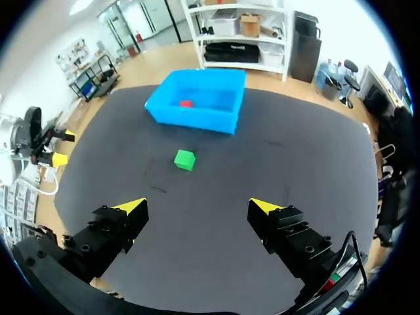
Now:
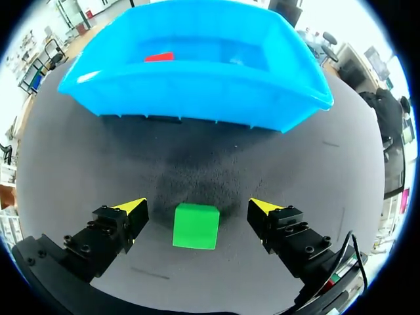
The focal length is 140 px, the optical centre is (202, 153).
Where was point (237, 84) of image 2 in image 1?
[203, 114]
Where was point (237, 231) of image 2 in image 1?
[203, 171]
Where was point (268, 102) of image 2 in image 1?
[216, 119]
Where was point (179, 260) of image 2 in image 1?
[176, 181]
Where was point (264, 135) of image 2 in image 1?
[225, 135]
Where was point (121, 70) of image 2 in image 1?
[173, 108]
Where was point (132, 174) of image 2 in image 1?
[170, 145]
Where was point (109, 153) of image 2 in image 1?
[161, 137]
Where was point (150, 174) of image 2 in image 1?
[177, 145]
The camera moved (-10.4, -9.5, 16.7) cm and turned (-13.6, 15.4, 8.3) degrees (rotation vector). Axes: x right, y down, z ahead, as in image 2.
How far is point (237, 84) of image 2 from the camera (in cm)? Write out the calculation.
Same point in image 1: (203, 114)
Lens distortion: too large to triangulate
Estimated depth ≈ 7.1 cm
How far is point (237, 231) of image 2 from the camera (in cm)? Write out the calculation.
Same point in image 1: (203, 171)
Lens distortion: too large to triangulate
Estimated depth ≈ 10.8 cm
